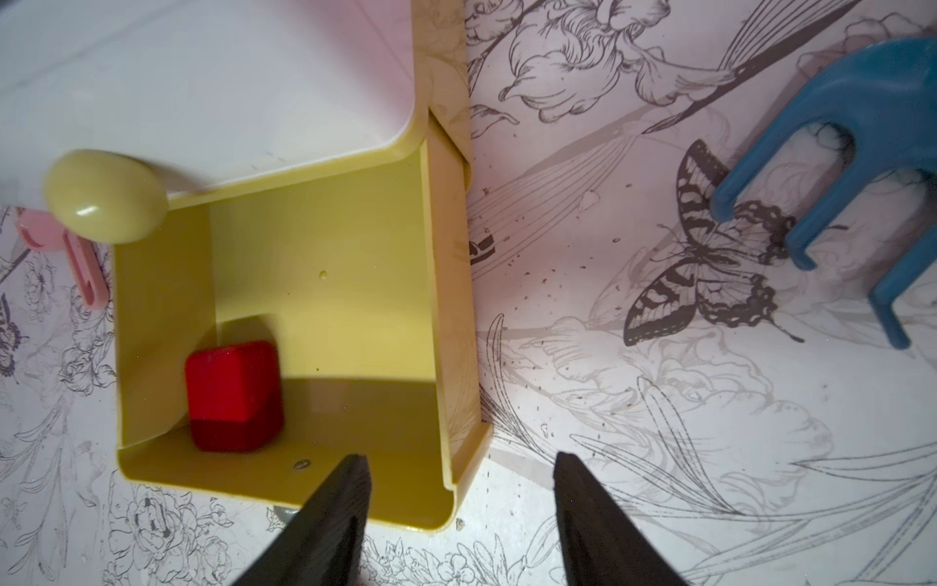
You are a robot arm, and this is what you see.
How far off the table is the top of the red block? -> Approx. 1.3 inches.
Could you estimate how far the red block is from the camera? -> Approx. 7.6 inches.
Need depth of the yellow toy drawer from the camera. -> Approx. 7.8 inches.
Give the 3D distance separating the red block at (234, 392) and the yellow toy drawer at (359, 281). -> Approx. 3.7 inches.
